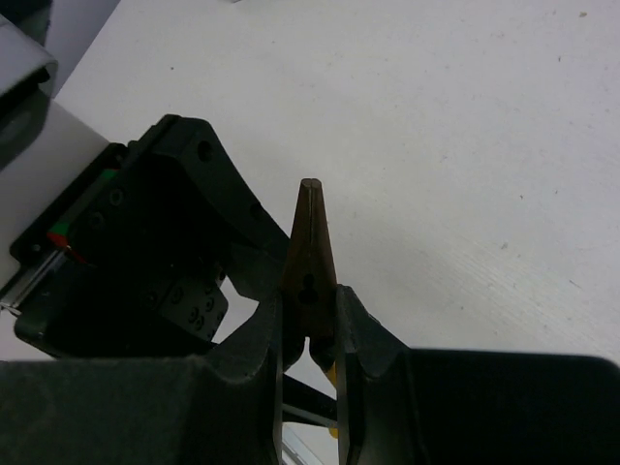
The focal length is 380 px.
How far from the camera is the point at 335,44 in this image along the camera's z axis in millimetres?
435

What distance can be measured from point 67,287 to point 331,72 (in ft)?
1.29

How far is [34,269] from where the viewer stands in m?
0.11

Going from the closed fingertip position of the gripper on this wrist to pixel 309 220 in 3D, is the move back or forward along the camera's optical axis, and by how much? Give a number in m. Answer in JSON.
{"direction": "back", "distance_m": 0.031}

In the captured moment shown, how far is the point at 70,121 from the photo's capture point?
120 millimetres

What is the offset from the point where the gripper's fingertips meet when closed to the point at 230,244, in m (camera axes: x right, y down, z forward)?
(-0.032, -0.020, 0.003)

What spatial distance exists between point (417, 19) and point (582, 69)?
0.17 meters

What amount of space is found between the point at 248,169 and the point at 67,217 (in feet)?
1.11

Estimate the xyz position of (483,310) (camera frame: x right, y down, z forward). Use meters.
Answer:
(0.151, 0.067, 0.338)

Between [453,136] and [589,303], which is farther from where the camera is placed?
[453,136]

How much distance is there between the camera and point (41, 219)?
0.12m

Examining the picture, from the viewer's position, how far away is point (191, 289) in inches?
6.29

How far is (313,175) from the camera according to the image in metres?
0.42

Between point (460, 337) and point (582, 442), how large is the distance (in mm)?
339

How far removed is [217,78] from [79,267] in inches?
17.01

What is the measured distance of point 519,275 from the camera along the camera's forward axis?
334mm

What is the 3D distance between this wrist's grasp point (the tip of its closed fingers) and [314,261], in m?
0.03

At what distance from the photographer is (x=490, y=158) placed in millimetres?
360

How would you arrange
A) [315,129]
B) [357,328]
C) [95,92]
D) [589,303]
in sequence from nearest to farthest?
1. [357,328]
2. [589,303]
3. [315,129]
4. [95,92]

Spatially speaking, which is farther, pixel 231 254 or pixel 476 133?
pixel 476 133

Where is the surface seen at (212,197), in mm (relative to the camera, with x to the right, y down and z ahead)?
(-37, -14, 136)

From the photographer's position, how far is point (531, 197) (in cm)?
34.2

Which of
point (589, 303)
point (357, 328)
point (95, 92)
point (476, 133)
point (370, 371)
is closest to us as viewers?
point (370, 371)

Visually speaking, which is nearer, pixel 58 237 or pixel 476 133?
pixel 58 237

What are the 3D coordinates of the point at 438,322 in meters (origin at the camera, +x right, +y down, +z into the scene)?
(0.113, 0.080, 0.349)

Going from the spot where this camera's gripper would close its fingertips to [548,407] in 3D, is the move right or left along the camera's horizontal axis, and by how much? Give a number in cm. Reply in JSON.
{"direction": "right", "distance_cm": 2.1}

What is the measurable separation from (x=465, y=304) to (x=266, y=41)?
15.00 inches
